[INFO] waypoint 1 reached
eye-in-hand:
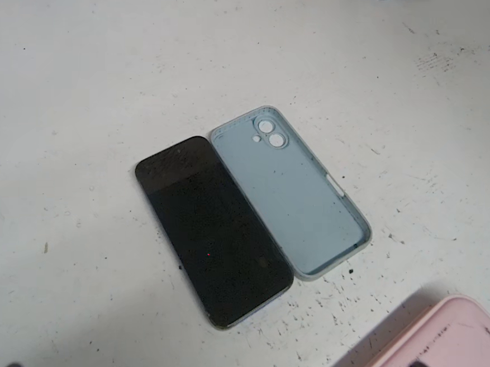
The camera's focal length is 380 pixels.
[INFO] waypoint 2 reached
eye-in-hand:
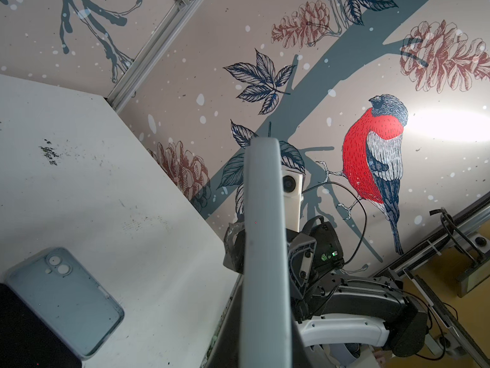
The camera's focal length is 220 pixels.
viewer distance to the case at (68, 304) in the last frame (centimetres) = 30.7
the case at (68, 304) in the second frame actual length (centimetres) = 15.1
